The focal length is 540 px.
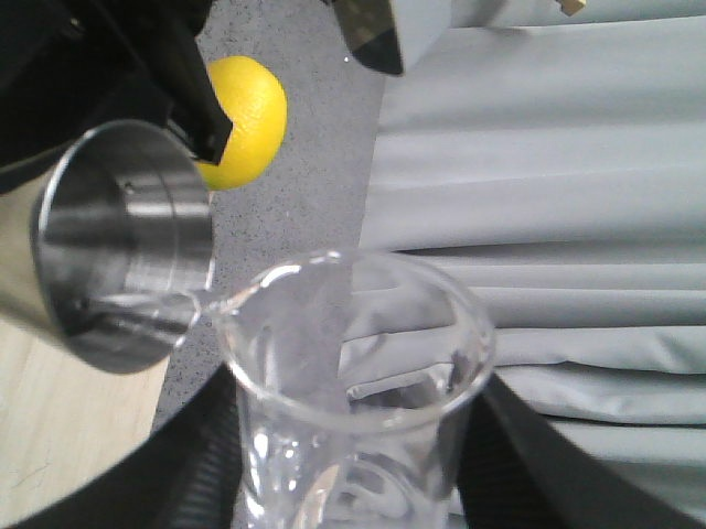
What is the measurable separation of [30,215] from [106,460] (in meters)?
0.25

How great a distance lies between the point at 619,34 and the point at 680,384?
1.466ft

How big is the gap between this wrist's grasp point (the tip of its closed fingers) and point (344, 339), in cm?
1.4

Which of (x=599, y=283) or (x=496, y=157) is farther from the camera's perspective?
(x=496, y=157)

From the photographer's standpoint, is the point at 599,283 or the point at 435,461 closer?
the point at 435,461

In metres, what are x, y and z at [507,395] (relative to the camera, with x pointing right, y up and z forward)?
(0.027, -0.025, 0.096)

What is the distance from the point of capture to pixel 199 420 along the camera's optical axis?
88 mm

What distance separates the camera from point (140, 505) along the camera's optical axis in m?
0.07

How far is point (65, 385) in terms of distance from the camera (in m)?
0.27

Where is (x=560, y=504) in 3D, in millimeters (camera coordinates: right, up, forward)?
(25, -30, 66)

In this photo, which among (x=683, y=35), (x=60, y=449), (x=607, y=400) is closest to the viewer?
(x=60, y=449)

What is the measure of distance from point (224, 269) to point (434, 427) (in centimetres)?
36.1

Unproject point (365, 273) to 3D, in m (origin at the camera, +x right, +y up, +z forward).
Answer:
(0.002, -0.005, 0.116)

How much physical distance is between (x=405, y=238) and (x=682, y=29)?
0.44 metres

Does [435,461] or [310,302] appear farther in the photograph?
[310,302]

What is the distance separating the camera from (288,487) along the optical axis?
0.09 meters

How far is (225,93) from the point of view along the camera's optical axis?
31.0cm

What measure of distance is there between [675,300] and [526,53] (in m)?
0.39

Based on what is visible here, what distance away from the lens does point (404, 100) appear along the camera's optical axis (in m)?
0.80

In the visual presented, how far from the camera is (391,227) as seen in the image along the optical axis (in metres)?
0.72

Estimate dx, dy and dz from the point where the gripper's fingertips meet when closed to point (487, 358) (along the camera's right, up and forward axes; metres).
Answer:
(0.029, 0.008, 0.005)

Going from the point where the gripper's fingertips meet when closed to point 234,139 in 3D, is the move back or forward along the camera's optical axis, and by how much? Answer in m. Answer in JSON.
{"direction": "forward", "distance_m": 0.192}

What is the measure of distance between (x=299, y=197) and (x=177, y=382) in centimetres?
24.1

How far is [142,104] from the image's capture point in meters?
0.14

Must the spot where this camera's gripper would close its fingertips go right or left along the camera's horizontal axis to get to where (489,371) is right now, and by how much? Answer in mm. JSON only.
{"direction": "right", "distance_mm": 25}

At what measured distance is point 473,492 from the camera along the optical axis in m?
0.10

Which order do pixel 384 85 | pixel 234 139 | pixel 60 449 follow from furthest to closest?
pixel 384 85, pixel 234 139, pixel 60 449
